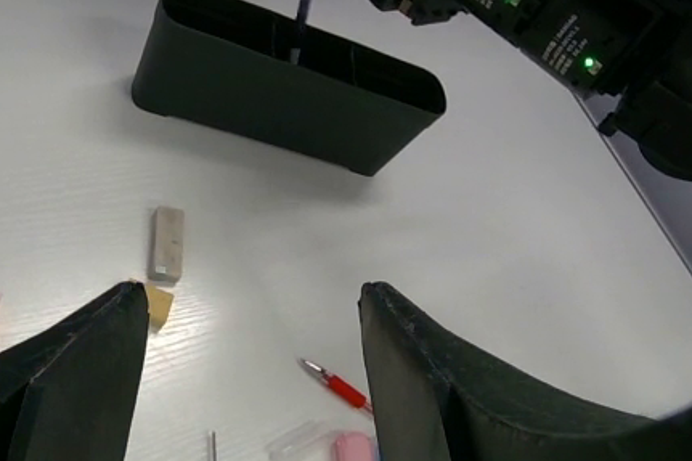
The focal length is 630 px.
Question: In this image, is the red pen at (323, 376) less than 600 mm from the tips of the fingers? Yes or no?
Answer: yes

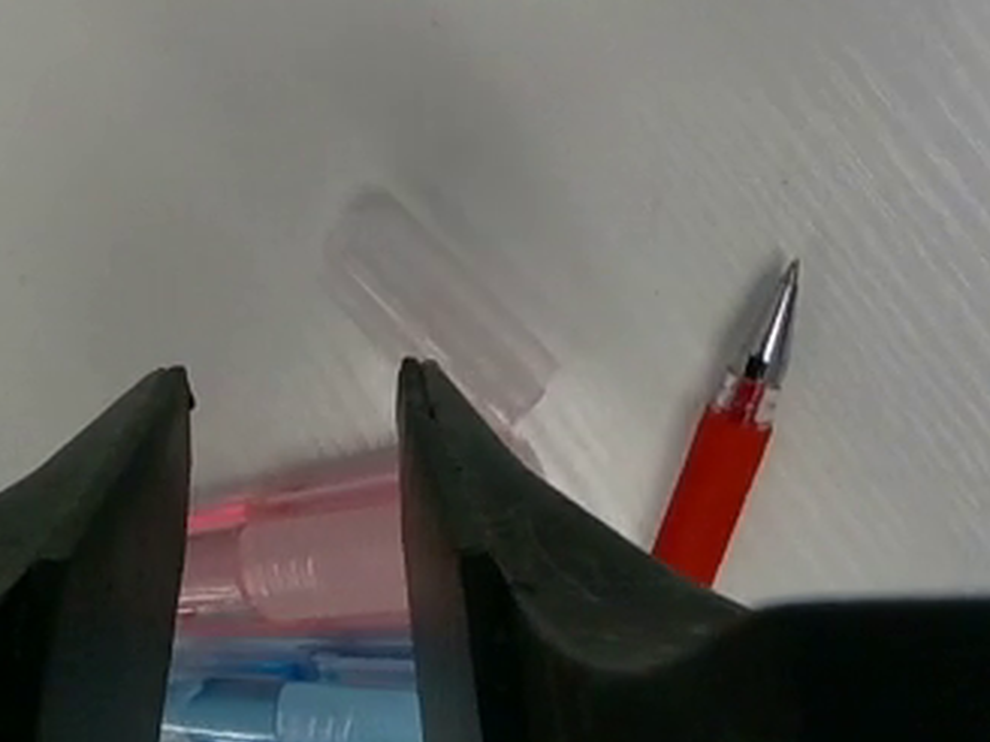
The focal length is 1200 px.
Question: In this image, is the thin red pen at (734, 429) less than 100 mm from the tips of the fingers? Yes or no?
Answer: yes

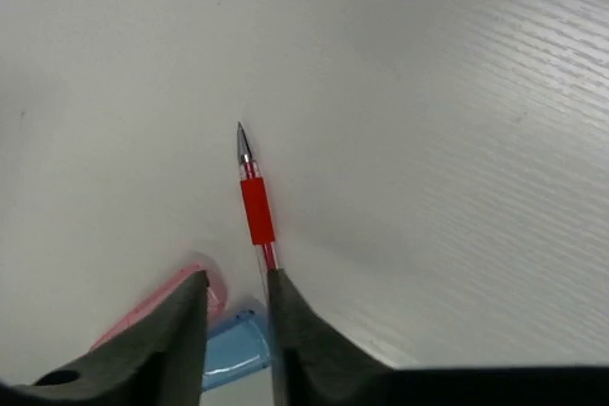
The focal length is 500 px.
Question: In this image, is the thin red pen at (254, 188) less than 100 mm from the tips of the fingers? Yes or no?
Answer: yes

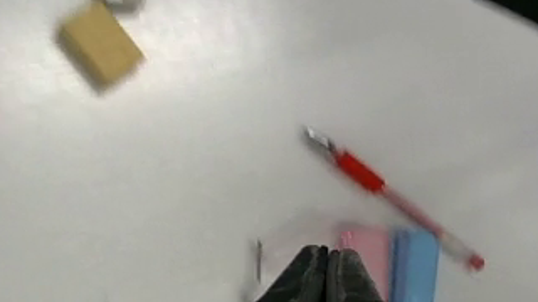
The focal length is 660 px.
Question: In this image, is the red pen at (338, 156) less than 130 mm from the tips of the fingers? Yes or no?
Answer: no

